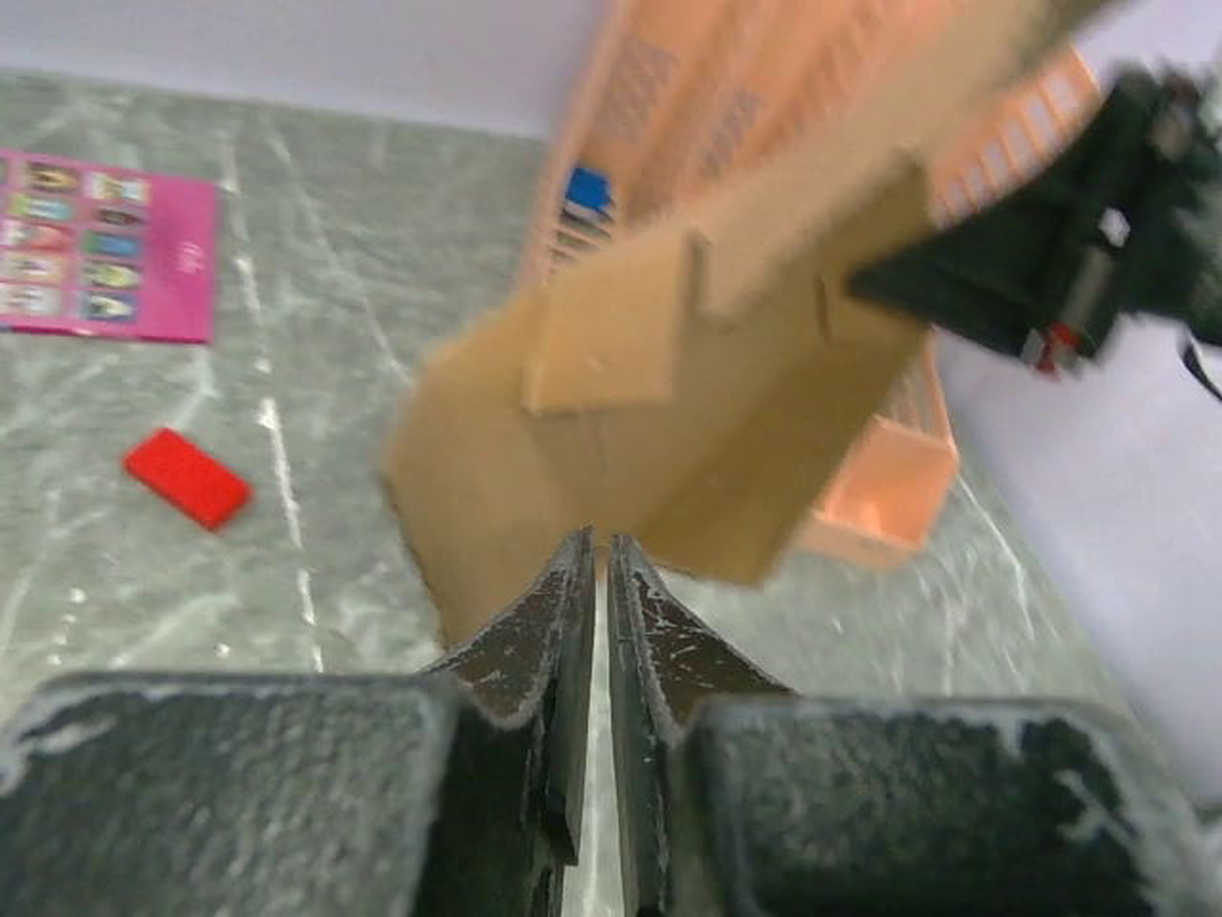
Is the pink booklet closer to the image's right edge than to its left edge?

No

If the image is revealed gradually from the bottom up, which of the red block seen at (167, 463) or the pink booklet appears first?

The red block

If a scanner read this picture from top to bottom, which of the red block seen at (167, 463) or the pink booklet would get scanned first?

The pink booklet

